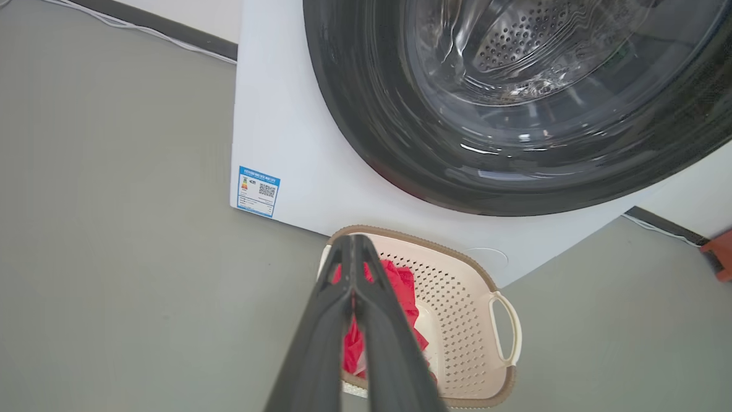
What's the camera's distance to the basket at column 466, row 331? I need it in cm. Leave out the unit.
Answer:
52.0
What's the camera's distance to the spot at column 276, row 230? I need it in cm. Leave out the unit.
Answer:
59.5
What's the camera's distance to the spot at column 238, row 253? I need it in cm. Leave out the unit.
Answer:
53.6
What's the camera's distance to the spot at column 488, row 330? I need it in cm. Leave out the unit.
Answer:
48.4
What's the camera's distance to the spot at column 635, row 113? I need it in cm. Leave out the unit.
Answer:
38.1
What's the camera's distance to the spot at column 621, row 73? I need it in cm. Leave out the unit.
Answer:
37.1
